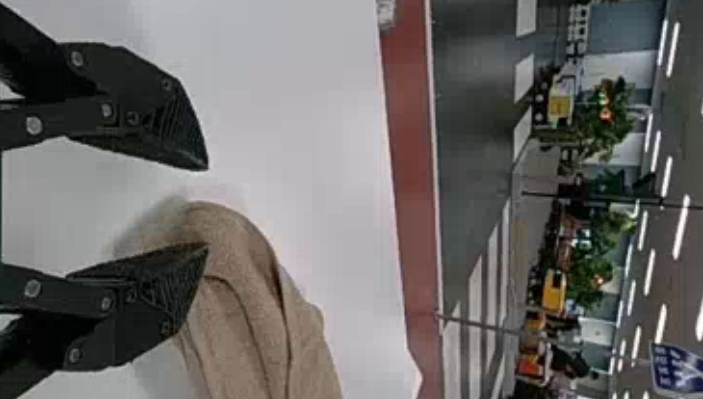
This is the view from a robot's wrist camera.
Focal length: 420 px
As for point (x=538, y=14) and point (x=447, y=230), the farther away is point (x=538, y=14).
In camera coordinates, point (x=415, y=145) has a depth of 9.6 feet.
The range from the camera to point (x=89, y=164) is 0.8 feet.
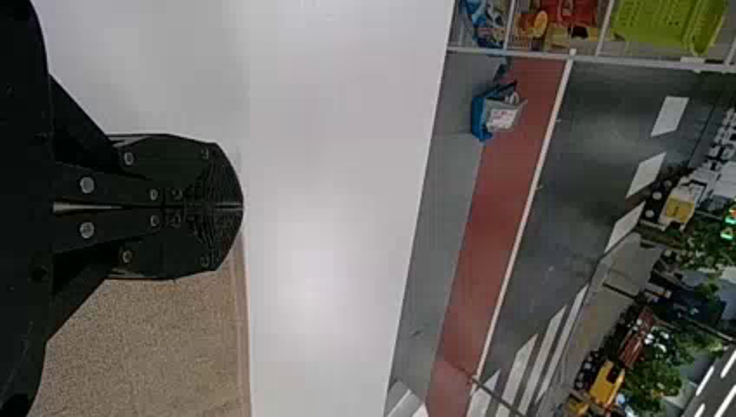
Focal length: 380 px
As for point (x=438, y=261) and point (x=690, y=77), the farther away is point (x=690, y=77).
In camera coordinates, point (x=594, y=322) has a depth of 25.0 feet.
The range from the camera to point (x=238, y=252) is 0.9 feet.
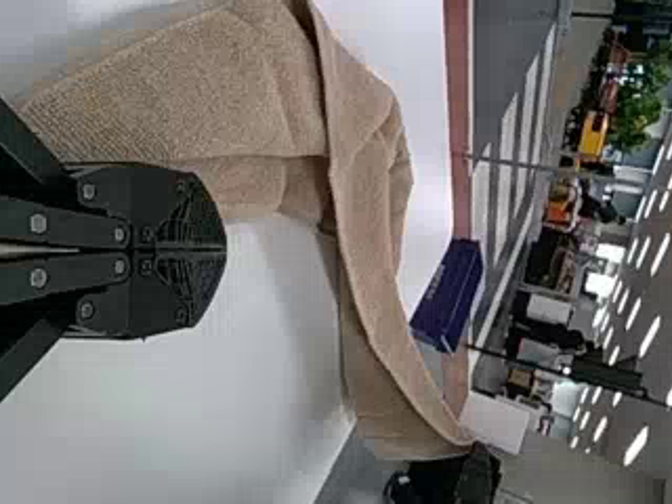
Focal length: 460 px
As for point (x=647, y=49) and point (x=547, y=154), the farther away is point (x=647, y=49).
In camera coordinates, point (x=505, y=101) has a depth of 14.4 feet.
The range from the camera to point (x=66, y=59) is 0.7 feet.
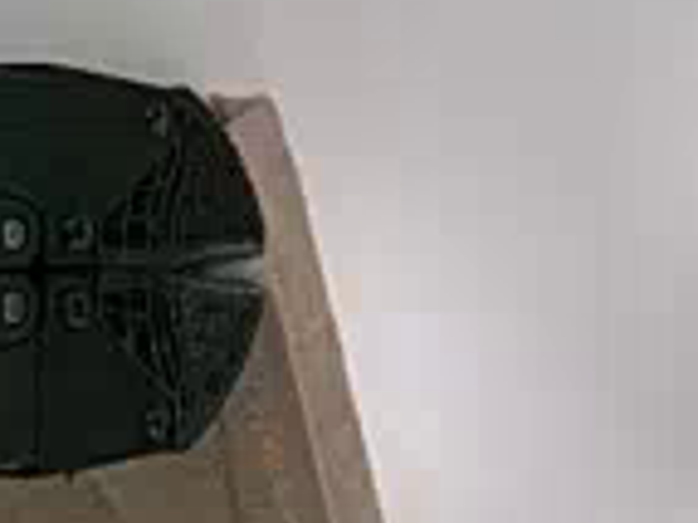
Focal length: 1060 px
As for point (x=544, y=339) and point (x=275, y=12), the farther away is point (x=544, y=339).
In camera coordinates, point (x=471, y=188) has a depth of 1.4 feet.
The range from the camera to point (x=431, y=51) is 1.3 feet.
